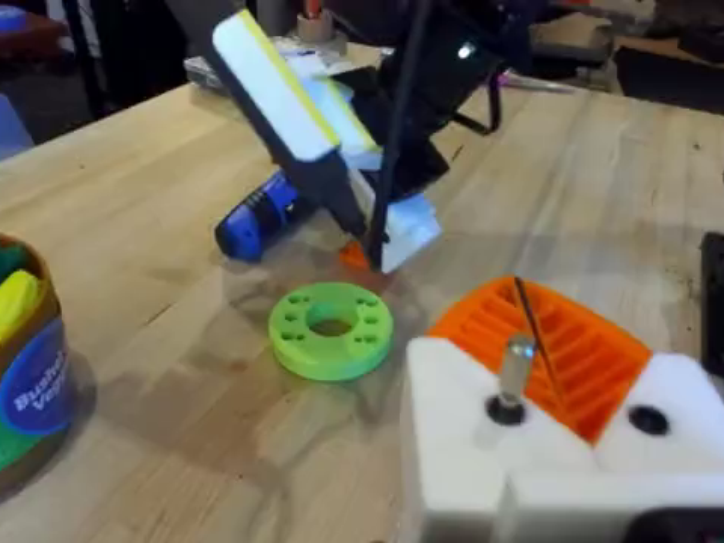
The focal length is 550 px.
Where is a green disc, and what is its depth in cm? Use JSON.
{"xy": [332, 323], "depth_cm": 41.3}
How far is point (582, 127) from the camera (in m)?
0.768
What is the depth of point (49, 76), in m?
3.176
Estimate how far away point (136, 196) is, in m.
0.548
